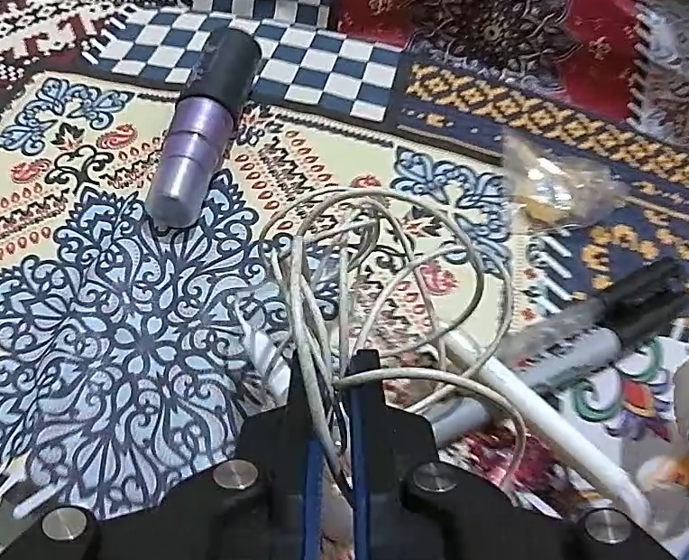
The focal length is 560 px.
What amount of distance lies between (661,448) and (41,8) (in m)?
0.371

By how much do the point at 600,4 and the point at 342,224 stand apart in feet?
0.808

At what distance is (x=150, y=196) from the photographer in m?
0.178

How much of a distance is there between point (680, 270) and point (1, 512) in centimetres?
25.9

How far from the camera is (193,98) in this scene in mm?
190

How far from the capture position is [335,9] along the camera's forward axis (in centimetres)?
33.0

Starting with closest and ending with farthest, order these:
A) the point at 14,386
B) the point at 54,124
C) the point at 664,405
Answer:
the point at 14,386, the point at 664,405, the point at 54,124

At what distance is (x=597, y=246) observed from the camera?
0.689 feet

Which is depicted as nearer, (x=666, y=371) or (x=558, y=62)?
(x=666, y=371)

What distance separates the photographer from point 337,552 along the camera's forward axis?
0.140 metres

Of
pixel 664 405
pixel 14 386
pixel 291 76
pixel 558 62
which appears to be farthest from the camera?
pixel 558 62

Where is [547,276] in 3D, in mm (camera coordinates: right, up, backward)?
(76, 0, -199)

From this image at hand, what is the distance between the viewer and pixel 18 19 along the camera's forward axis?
252 mm

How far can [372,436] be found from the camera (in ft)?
0.302

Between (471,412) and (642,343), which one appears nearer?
(471,412)

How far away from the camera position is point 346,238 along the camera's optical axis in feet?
0.639

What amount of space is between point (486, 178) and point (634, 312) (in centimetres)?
8.1

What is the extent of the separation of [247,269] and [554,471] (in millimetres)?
120

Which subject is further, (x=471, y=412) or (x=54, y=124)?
(x=54, y=124)

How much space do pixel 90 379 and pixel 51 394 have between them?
14mm

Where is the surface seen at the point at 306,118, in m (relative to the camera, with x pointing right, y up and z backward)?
(-0.016, 0.067, -0.224)

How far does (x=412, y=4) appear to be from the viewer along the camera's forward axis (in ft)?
1.065

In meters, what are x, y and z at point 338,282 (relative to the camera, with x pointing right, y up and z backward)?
(-0.002, -0.001, -0.184)
